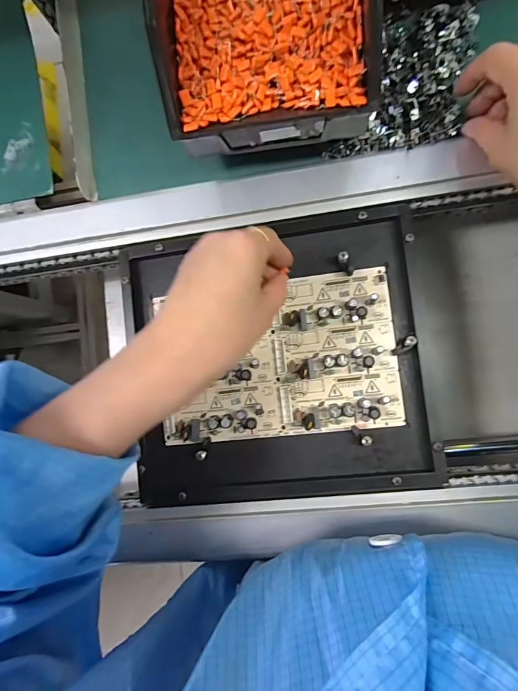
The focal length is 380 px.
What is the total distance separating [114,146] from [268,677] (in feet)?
1.420

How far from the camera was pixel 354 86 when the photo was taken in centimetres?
27.8

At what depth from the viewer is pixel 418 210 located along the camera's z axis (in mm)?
339

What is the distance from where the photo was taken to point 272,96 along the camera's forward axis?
0.298 metres

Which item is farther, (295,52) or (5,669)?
(295,52)

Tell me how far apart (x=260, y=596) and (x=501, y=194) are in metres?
0.361

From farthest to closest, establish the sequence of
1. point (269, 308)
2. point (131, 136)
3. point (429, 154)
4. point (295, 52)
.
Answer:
point (131, 136), point (429, 154), point (295, 52), point (269, 308)

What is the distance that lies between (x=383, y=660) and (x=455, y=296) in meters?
0.367

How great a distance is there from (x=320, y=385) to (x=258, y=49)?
0.270 m

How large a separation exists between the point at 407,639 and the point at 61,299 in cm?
115.6

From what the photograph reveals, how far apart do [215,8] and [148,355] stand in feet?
0.892

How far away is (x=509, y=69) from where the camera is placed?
0.832 ft

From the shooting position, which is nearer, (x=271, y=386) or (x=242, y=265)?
(x=242, y=265)

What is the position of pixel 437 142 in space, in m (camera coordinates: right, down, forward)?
(0.152, -0.173, 0.326)

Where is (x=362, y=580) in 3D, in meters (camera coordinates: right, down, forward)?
(0.057, 0.130, 0.212)

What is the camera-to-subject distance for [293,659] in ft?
0.628

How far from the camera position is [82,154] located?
1.204 feet

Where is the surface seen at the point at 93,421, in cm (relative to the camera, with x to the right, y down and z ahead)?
(-9.1, 4.2, 21.1)

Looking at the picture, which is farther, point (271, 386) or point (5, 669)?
point (271, 386)

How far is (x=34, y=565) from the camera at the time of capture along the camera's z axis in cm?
18.3

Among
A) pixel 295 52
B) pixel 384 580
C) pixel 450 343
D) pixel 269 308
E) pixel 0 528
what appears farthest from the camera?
pixel 450 343

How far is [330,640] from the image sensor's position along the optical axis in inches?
7.55

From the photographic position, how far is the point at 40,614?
0.222 meters
